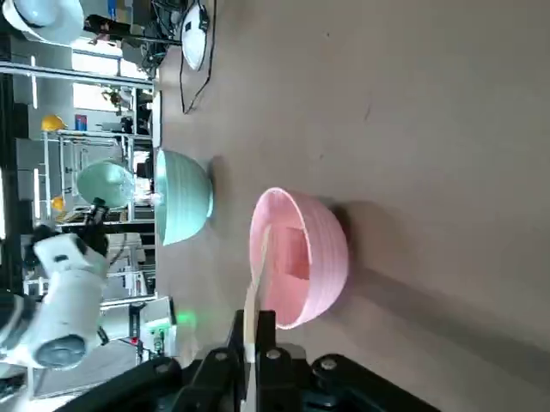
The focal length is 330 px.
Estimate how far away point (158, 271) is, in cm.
166.6
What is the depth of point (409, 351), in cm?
22.8
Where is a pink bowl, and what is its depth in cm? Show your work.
Position in the image: (310, 293)
Edges: (299, 193), (299, 324)
Span in pixels = 324 - 193 = 131 px
Real span ≈ 10.1 cm
Distance from the camera = focal length × real span / span in pixels = 330 × 10.1 / 131 = 25.4 cm
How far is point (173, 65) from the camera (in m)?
1.14
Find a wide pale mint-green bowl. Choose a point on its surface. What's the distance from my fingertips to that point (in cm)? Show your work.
Where the fingertips would meet: at (257, 323), depth ≈ 15.6 cm
Wide pale mint-green bowl: at (184, 208), depth ≈ 61.7 cm
Forward = object depth - fingertip depth = 61.7 - 15.6 = 46.1 cm
Right of the fingertips ≈ -16.2 cm
Down from the fingertips ≈ -5.3 cm
Total distance = √(forward² + right² + down²) = √(46.1² + (-16.2)² + (-5.3)²) = 49.2 cm
